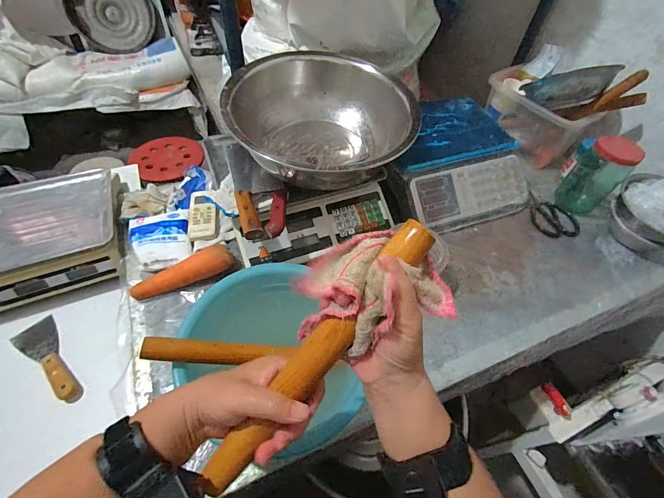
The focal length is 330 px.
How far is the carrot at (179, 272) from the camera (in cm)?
61.5
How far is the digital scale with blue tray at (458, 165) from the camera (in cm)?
81.7
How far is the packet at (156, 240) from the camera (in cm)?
66.4
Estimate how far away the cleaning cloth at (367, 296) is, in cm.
28.3
